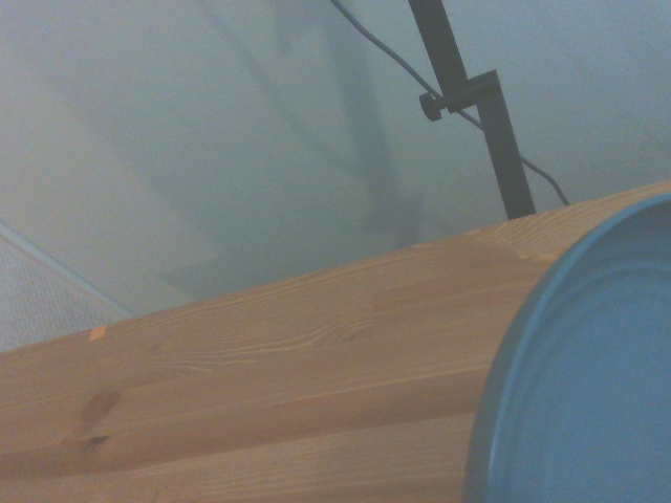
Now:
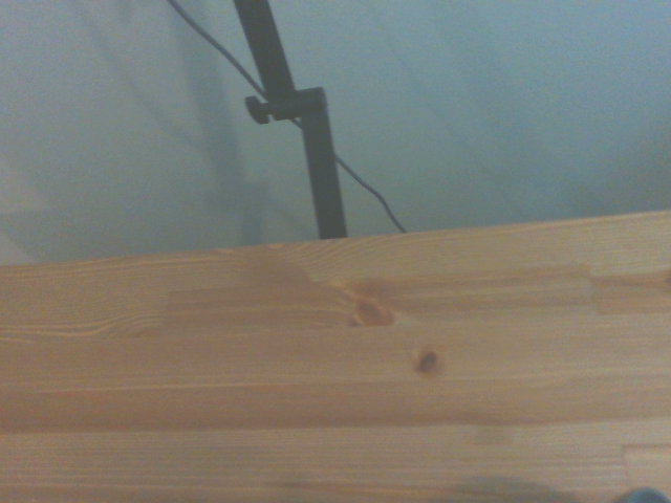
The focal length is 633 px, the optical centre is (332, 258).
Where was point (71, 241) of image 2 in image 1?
[240, 286]
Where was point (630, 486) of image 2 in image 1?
out of view
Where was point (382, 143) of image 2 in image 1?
[539, 129]
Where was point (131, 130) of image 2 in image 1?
[290, 166]
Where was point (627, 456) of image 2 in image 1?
out of view
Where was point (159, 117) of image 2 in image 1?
[315, 148]
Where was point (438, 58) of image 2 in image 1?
[593, 27]
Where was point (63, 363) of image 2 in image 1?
[286, 374]
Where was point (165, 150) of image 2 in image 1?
[321, 179]
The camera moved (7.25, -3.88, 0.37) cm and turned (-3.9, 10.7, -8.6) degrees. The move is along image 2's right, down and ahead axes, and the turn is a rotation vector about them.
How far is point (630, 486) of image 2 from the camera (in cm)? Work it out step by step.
Match in image 1: out of view, so can't triangulate
Estimated depth ≈ 40.4 cm
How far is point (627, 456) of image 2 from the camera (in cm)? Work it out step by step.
Match in image 1: out of view, so can't triangulate
Estimated depth ≈ 41.4 cm
